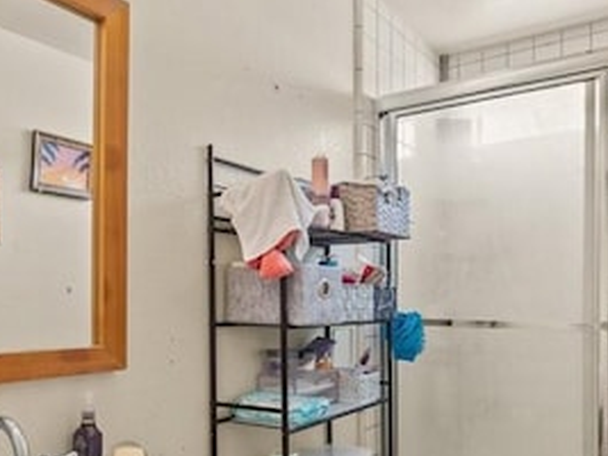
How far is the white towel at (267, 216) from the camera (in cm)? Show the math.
Opposite edges: (252, 176), (252, 262)
Real span ≈ 19.5 cm
Span in the image = 262 - 176 = 86 px
Focal length ≈ 600 px
Distance = focal length × real span / span in the image = 600 × 19.5 / 86 = 136.0 cm
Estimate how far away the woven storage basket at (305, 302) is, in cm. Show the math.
Opposite edges: (222, 294), (375, 294)
Real span ≈ 37.9 cm
Span in the image = 375 - 222 = 153 px
Distance = focal length × real span / span in the image = 600 × 37.9 / 153 = 148.6 cm
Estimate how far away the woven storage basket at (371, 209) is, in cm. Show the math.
Opposite edges: (332, 194), (410, 194)
Real span ≈ 21.4 cm
Span in the image = 410 - 332 = 78 px
Distance = focal length × real span / span in the image = 600 × 21.4 / 78 = 164.6 cm
